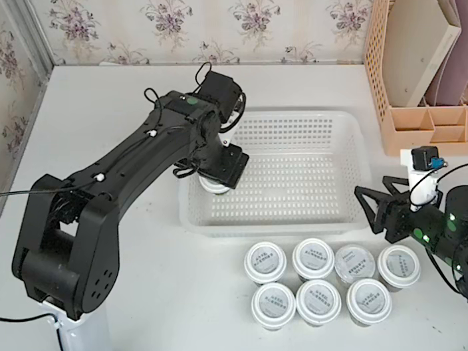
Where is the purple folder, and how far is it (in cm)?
(448, 88), 106.5 cm
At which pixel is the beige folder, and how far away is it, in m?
(419, 19), 1.013 m
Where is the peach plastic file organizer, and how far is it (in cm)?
(446, 44), 90.1 cm
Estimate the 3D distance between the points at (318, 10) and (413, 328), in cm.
70.8
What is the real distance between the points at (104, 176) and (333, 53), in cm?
84.1
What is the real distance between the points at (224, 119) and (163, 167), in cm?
17.8
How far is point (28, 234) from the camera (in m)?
0.50
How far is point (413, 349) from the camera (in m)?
0.81
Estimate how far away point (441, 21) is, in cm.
88.7
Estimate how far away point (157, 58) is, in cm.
125.3
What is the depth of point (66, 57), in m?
1.25
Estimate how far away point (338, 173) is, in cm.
102.4
